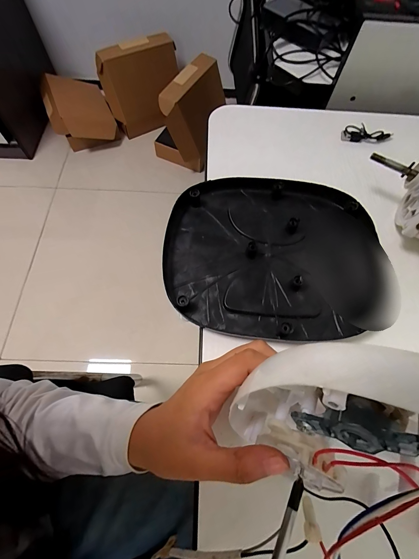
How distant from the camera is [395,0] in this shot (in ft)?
1.50

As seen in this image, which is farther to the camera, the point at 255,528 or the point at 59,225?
the point at 59,225

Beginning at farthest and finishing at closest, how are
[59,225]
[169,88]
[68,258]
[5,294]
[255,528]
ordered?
[5,294] > [68,258] > [59,225] > [169,88] > [255,528]

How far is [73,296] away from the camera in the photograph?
1745 mm

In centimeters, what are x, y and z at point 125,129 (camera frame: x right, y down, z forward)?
(-40.8, -73.2, 129.4)

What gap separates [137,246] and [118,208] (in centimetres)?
30.0

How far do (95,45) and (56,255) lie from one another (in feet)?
3.48

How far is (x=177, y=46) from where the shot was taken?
1.21 metres

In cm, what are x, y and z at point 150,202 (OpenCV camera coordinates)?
(-29.9, -39.1, 133.7)

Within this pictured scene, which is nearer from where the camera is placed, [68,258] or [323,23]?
[323,23]

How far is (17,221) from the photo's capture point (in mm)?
1503

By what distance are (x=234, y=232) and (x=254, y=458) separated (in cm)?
21.7

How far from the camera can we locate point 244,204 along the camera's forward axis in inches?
12.49

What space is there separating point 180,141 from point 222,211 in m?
1.07

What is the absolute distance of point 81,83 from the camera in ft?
4.54

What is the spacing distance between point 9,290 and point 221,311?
6.749 feet

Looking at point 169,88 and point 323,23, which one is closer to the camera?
point 323,23

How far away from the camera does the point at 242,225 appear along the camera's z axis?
0.30m

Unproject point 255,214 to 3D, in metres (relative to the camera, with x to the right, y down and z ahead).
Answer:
(0.055, -0.077, 0.310)

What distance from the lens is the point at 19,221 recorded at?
149.7 centimetres

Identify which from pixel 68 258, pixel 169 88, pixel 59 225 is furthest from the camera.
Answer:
pixel 68 258

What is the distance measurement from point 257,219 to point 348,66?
30.7 centimetres

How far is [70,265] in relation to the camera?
164.3 centimetres
